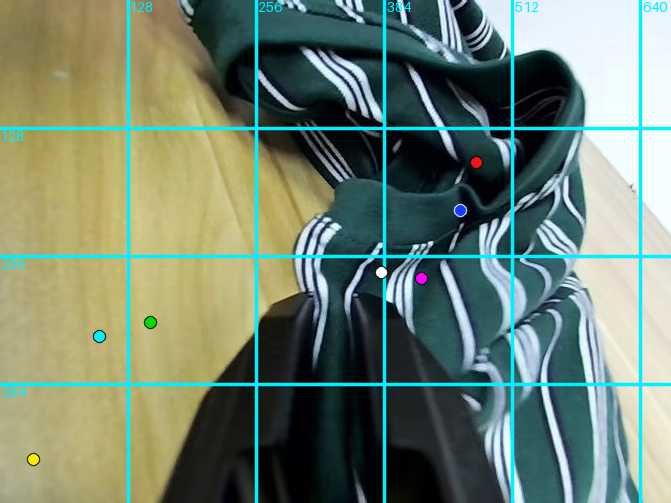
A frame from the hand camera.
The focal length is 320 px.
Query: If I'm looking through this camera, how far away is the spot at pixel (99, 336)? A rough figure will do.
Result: 8 centimetres
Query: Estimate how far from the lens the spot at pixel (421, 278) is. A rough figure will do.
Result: 11 centimetres
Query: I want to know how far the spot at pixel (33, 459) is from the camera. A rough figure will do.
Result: 6 centimetres
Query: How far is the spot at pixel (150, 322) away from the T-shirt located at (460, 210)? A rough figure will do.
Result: 11 centimetres
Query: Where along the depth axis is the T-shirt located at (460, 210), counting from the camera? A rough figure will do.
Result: 12 centimetres
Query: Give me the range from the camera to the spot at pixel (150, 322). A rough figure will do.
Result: 9 centimetres
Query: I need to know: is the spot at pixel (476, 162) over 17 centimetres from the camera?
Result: No
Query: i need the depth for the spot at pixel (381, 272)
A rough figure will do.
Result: 11 centimetres
